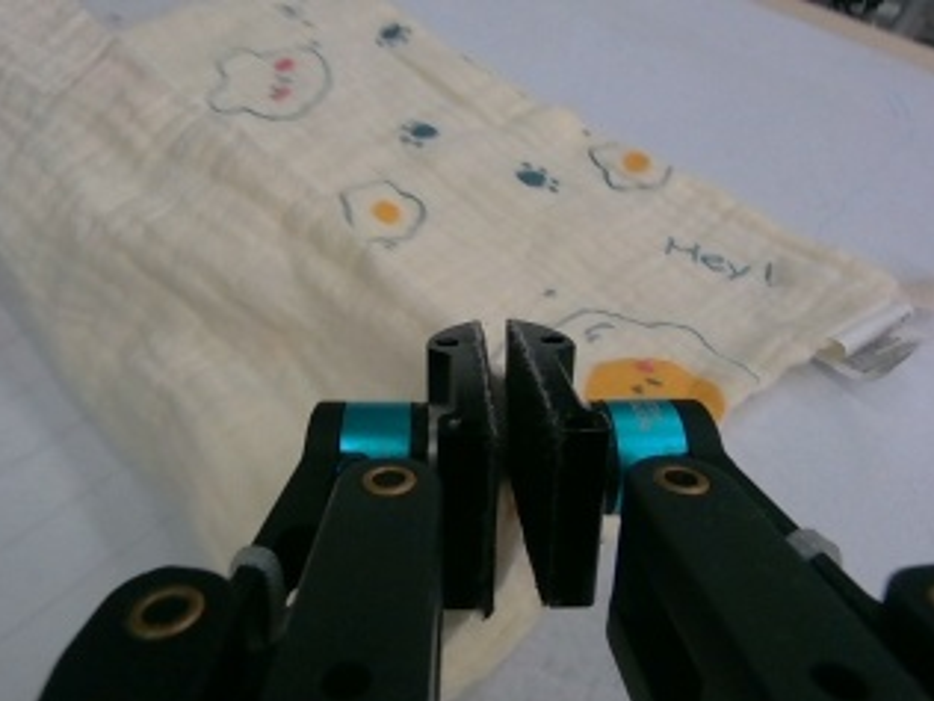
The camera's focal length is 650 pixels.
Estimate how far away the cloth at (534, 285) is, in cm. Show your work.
Real size ≈ 27.7 cm
Edge pixels: (7, 285), (897, 285)
Size in the image = 897 − 7 = 890 px
Depth = focal length × real size / size in the image = 650 × 27.7 / 890 = 20.2 cm
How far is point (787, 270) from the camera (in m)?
0.206
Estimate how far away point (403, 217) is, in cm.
21.7
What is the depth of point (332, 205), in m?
0.220
